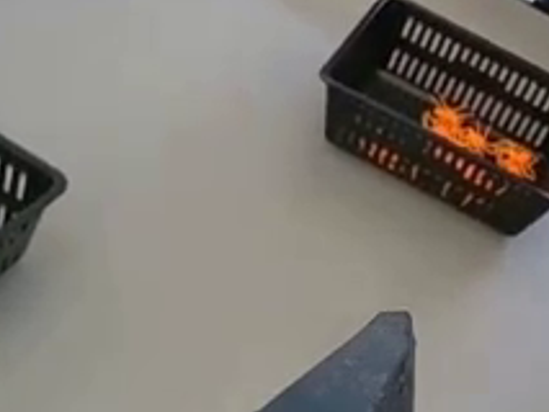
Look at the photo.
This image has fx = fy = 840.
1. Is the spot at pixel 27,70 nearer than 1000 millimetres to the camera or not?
yes
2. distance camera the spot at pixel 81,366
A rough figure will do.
366 millimetres
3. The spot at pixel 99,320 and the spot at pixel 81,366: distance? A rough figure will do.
24 millimetres
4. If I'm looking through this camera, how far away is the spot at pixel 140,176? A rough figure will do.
443 millimetres
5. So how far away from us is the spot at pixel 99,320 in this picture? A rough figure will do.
383 millimetres
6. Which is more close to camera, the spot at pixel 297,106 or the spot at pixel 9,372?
the spot at pixel 9,372
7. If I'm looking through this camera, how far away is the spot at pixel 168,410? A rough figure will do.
361 millimetres
